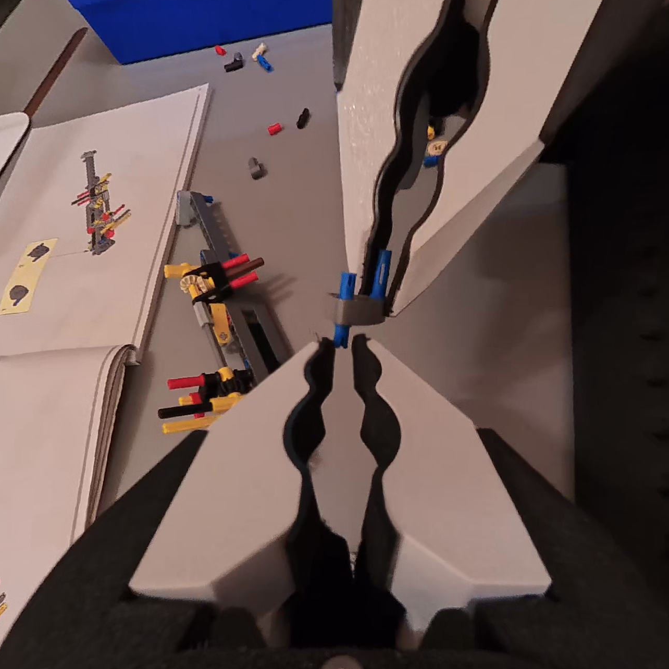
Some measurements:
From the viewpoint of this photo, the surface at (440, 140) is 28.9 centimeters away.
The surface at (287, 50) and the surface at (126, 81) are 17.3 centimeters apart.
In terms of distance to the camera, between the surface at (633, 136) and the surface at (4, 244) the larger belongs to the surface at (4, 244).
